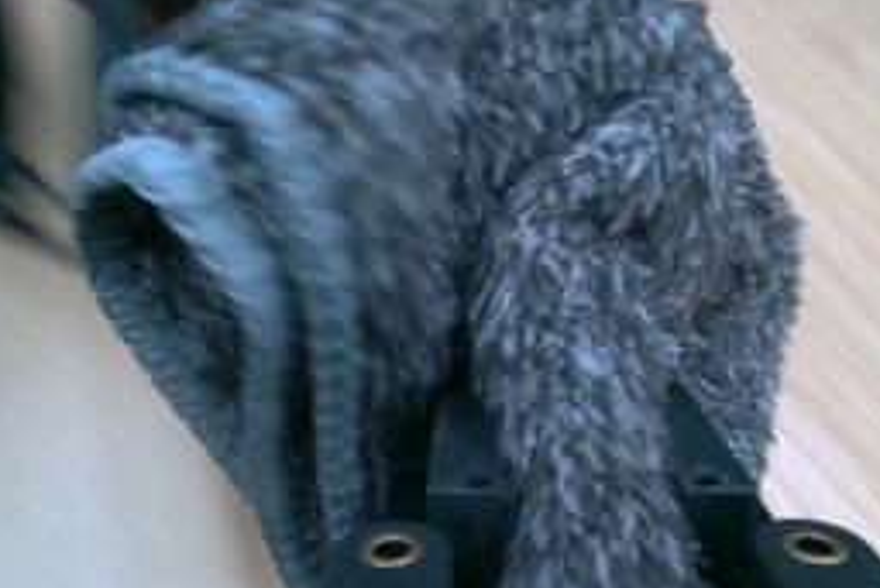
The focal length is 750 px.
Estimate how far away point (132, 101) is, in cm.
8.8
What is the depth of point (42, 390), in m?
0.202
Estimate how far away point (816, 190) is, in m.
0.310
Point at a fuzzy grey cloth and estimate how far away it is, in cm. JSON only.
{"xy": [431, 146], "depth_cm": 8.6}
